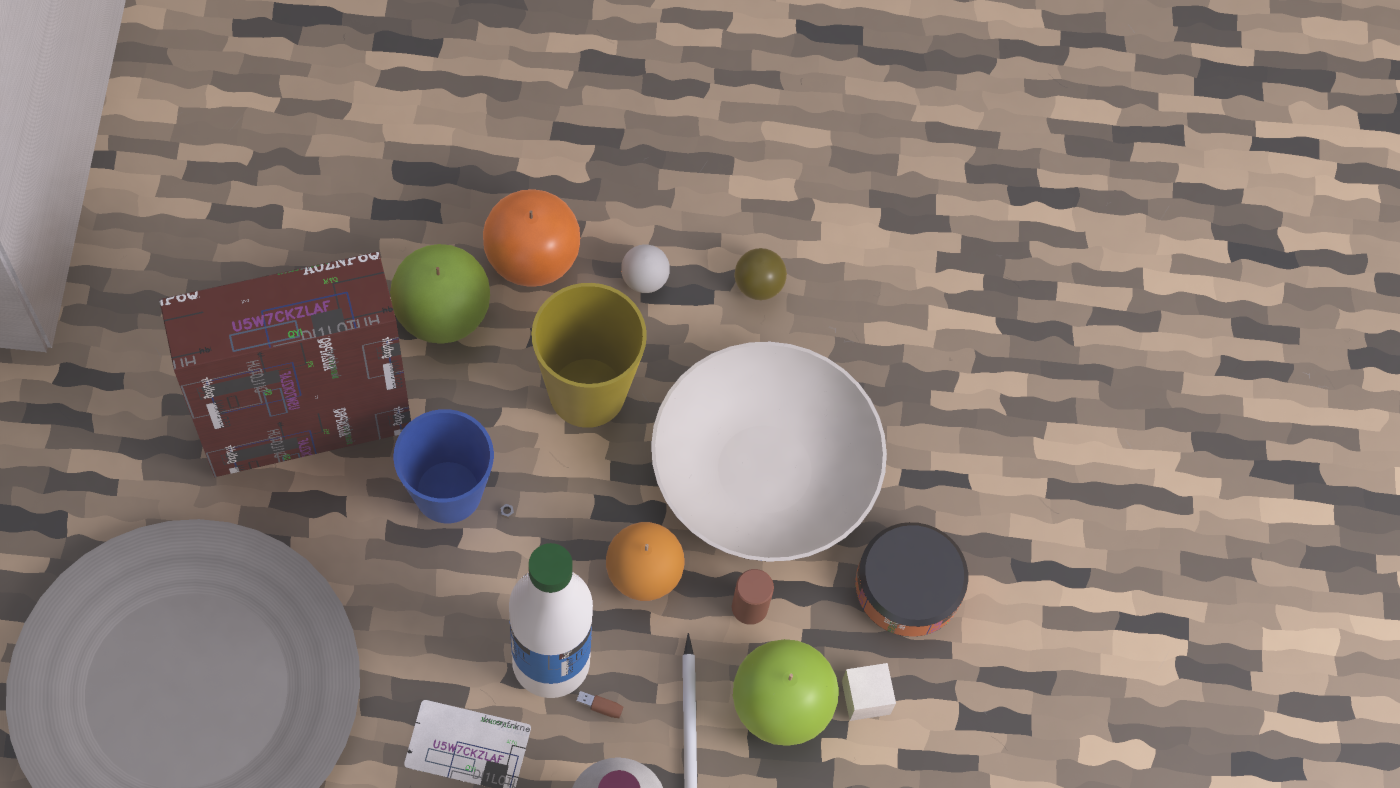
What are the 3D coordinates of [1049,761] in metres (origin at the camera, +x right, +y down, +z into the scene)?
(0.268, 0.282, 1.797)

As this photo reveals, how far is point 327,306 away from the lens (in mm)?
1676

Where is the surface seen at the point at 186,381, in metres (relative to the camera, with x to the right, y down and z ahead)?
(-0.367, -0.009, 1.673)

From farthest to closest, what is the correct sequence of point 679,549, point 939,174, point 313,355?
point 939,174 > point 679,549 > point 313,355

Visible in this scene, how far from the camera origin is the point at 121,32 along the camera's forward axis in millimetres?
1998

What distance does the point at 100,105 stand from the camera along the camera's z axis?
6.432 feet

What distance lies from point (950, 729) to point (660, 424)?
0.326 m

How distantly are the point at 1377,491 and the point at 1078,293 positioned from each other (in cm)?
29.0

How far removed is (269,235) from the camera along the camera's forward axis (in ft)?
6.339

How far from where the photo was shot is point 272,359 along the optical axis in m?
1.679

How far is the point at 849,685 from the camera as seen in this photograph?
5.837 feet

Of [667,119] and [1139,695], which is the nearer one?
[1139,695]

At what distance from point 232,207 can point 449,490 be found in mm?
312

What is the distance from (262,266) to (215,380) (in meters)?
0.255

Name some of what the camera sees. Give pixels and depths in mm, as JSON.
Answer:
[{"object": "bottle", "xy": [550, 624], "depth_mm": 1648}, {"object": "bowl", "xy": [769, 451], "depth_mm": 1879}]

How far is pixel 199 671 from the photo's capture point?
1.782 metres

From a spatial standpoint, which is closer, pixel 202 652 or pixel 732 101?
pixel 202 652

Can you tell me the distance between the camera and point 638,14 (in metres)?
2.035
